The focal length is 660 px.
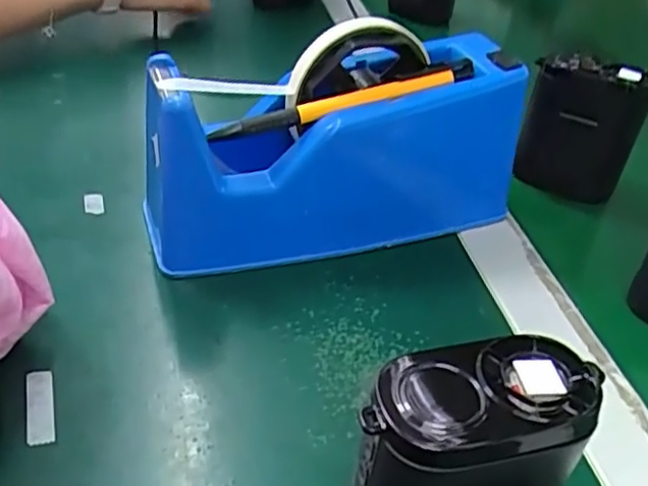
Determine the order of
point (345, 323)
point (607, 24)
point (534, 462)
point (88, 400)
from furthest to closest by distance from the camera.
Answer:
point (607, 24) → point (345, 323) → point (88, 400) → point (534, 462)

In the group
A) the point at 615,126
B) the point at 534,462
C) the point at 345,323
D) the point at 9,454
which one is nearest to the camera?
the point at 534,462

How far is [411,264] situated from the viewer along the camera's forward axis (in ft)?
1.191

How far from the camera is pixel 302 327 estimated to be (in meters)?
0.318

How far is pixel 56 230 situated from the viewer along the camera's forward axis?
0.362 metres

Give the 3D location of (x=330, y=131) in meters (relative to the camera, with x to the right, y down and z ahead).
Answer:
(0.003, -0.055, 0.324)

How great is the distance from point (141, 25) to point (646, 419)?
1.767ft

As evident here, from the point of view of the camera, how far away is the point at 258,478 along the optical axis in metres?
0.253

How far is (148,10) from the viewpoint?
600 mm

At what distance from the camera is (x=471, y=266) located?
14.25 inches

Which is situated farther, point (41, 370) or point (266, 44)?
point (266, 44)

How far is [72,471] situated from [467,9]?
1207 millimetres

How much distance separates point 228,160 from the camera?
35.1 centimetres

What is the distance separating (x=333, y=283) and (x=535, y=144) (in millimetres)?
190

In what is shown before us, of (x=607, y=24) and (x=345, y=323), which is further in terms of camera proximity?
(x=607, y=24)

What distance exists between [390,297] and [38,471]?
0.596 ft

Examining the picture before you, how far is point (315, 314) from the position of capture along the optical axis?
326mm

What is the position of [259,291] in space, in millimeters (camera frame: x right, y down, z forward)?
(-33, 25, 338)

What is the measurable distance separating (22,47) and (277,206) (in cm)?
38.4

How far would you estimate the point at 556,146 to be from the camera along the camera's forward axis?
434mm

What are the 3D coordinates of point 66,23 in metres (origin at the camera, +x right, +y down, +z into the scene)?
(-0.223, -0.190, 0.568)

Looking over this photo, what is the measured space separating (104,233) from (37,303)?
0.087m
